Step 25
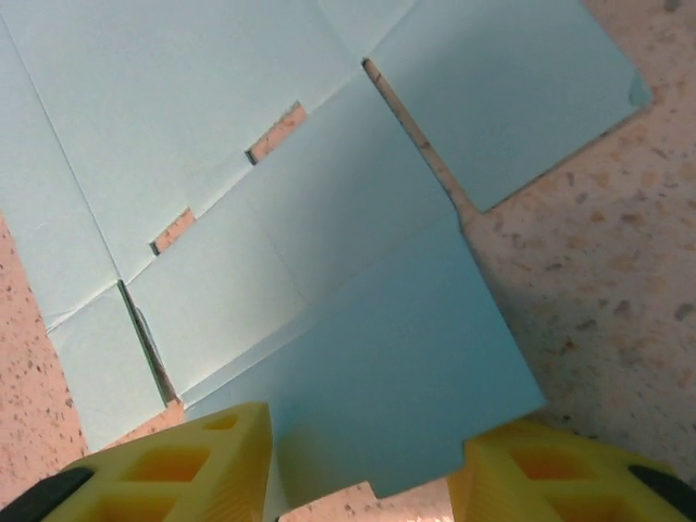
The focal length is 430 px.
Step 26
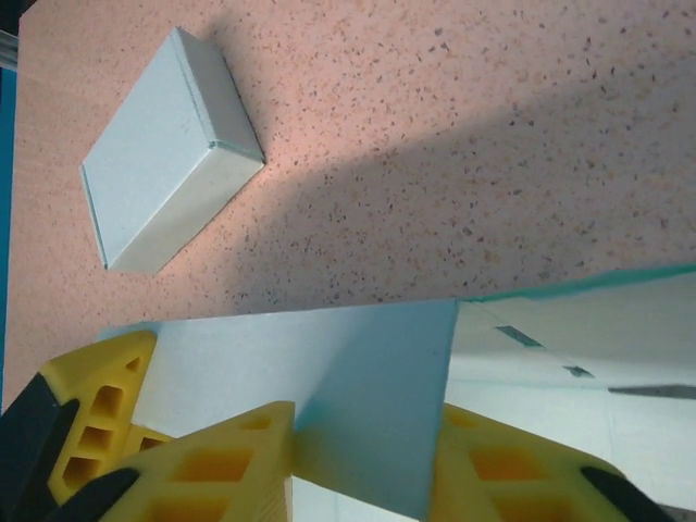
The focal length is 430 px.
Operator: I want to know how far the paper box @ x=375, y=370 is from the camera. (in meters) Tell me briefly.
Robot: The camera is 0.088 metres from the paper box @ x=375, y=370.
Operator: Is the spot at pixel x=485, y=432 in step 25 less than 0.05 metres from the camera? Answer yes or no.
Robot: no
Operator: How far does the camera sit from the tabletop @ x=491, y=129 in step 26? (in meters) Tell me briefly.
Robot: The tabletop @ x=491, y=129 in step 26 sits about 0.200 metres away.
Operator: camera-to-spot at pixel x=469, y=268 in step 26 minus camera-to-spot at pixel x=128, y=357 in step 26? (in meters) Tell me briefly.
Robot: I'd say 0.046 metres.
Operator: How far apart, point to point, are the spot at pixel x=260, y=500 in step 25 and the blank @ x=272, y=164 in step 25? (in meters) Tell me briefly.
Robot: It comes to 0.078 metres.
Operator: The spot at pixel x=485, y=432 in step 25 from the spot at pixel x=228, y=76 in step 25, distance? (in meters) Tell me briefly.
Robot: Somewhere around 0.106 metres.
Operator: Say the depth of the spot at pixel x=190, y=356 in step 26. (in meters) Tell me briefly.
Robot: The depth is 0.140 metres.
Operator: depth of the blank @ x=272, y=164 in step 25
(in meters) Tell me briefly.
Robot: 0.111 metres from the camera.
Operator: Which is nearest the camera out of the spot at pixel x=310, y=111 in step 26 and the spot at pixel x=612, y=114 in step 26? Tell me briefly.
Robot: The spot at pixel x=612, y=114 in step 26 is closest.
